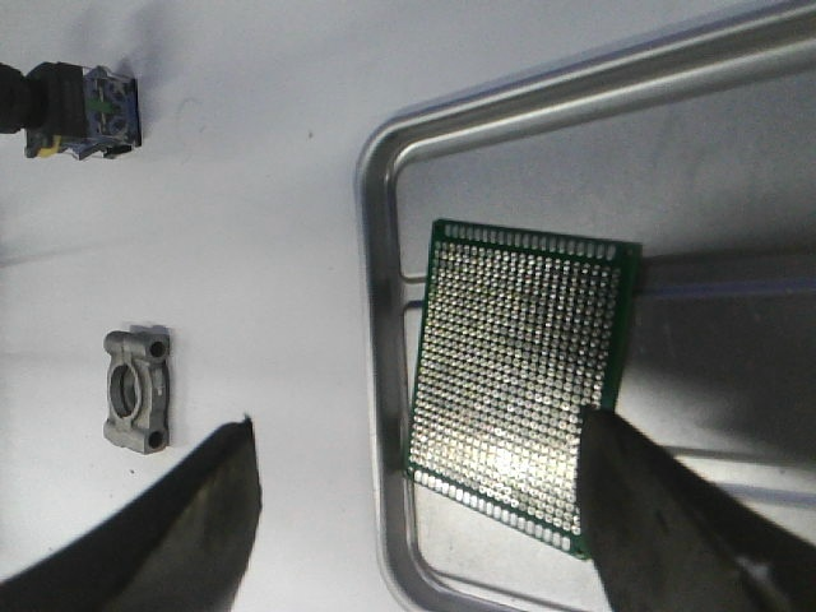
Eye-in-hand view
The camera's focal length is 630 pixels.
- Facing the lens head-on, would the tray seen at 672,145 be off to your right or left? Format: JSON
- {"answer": "left"}
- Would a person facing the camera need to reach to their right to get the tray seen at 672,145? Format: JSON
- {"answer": "no"}
